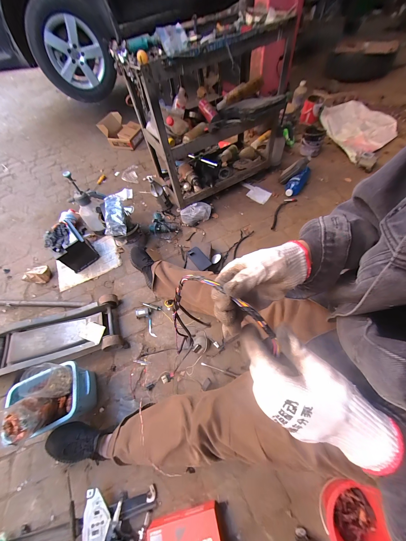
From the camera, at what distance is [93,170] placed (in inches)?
59.70

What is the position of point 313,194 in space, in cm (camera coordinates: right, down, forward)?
(71.2, -49.4, 125.9)

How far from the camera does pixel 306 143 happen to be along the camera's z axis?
144.2 cm

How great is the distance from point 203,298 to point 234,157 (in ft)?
3.483

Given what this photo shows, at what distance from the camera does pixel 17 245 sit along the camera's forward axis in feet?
3.996

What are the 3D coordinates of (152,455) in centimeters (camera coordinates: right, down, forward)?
(-14.3, 52.3, 54.9)

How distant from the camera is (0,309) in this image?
1.028m

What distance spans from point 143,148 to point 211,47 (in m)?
0.966

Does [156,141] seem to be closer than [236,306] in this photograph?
No

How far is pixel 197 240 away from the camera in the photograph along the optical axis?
1152 mm

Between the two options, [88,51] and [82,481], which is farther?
[88,51]

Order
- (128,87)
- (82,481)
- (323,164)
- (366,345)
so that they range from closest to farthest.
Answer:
1. (366,345)
2. (82,481)
3. (128,87)
4. (323,164)

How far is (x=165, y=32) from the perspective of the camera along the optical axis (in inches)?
24.83

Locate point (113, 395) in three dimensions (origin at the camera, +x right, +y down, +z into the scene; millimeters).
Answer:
(-370, 519, 808)

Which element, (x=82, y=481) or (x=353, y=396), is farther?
(x=82, y=481)

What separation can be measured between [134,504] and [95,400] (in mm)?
347

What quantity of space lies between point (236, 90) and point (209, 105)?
18.4cm

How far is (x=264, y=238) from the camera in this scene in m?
1.137

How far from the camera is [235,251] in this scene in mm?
1096

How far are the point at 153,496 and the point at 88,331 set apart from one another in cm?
62.9

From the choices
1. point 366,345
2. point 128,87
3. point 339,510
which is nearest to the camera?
point 366,345

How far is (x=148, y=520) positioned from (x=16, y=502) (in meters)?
0.471

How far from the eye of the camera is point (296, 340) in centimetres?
21.9
